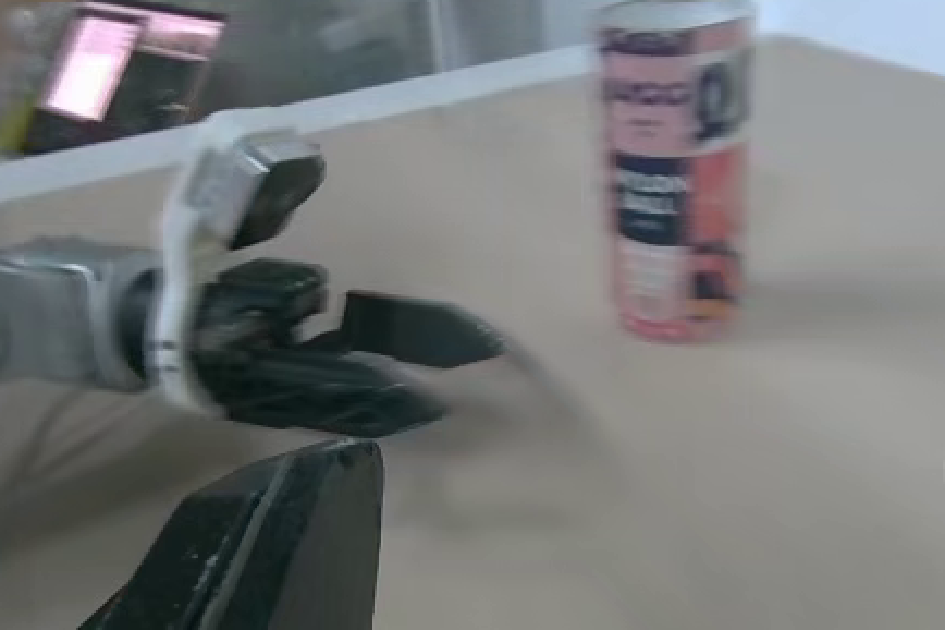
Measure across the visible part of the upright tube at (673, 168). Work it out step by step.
Actual span ~ 5.9 cm
Endpoints: (608, 168), (743, 168)
Span in pixels = 743 - 608 = 135 px
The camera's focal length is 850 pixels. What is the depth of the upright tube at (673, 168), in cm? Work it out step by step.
Depth = focal length * actual span / span in pixels = 850 * 5.9 / 135 = 37.1 cm
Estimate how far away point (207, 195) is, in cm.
30.2
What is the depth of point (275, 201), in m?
0.32
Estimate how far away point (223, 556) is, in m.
0.07
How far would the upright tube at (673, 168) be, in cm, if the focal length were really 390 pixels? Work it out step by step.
Depth = focal length * actual span / span in pixels = 390 * 5.9 / 135 = 17.0 cm
